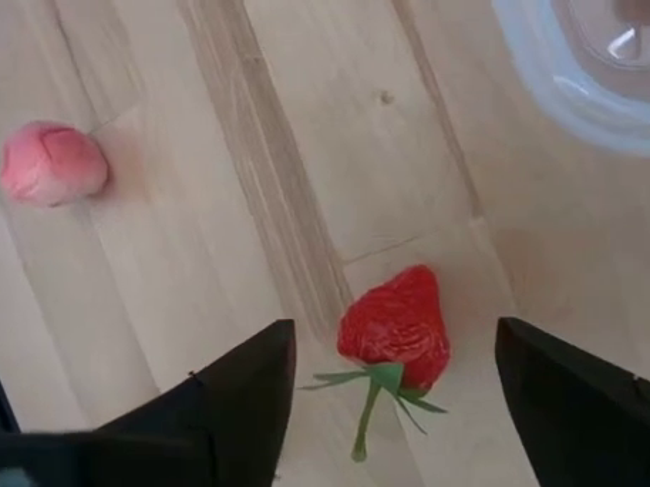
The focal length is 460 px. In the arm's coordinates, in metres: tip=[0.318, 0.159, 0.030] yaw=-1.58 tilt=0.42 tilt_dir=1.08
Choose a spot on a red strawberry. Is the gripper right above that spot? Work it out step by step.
Red strawberry: pixel (394, 331)
Where the gripper would land: (404, 324)
Error right in the image ≈ -0.002 m
Error up in the image ≈ -0.002 m
Image right, in the arm's axes = (cos(yaw), sin(yaw)) = (cos(-1.58), sin(-1.58)) = (-0.009, -1.000)
Image up, in the arm's axes = (-sin(yaw), cos(yaw)) = (1.000, -0.009)
Move = error right × image right + error up × image up = -0.002 × (-0.009, -1.000) + (-0.002) × (1.000, -0.009) = (-0.002, 0.002) m
Target = tip + move = (0.318, 0.159) + (-0.002, 0.002) = (0.316, 0.161) m
Length of the move = √((-0.002)² + 0.002²) = 0.003 m
Lined up (within 0.02 m)? 0.003 < 0.02, so yes
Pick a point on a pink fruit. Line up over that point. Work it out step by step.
Pink fruit: pixel (51, 161)
Where the gripper would land: (404, 324)
Error right in the image ≈ -0.120 m
Error up in the image ≈ 0.042 m
Image right, in the arm's axes = (cos(yaw), sin(yaw)) = (cos(-1.58), sin(-1.58)) = (-0.009, -1.000)
Image up, in the arm's axes = (-sin(yaw), cos(yaw)) = (1.000, -0.009)
Move = error right × image right + error up × image up = -0.120 × (-0.009, -1.000) + 0.042 × (1.000, -0.009) = (0.043, 0.120) m
Target = tip + move = (0.318, 0.159) + (0.043, 0.120) = (0.361, 0.279) m
Length of the move = √(0.043² + 0.120²) = 0.127 m
Lined up to begin with (within 0.02 m)? 0.127 ≥ 0.02, so no
